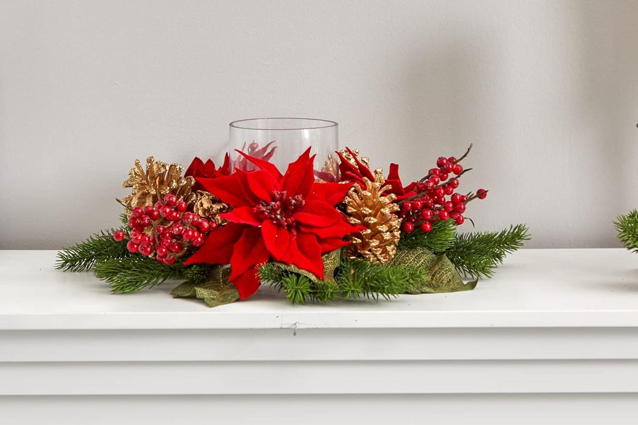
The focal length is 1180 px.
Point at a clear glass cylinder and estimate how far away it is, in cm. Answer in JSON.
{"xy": [284, 143], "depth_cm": 120.8}
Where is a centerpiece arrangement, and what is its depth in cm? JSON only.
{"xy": [294, 222], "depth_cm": 113.4}
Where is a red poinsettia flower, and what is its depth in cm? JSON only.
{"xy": [275, 220], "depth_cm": 113.4}
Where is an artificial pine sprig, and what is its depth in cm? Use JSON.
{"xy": [343, 282], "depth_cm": 112.3}
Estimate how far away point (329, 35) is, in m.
1.382
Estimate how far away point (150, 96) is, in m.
1.388
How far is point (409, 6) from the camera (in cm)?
137.8
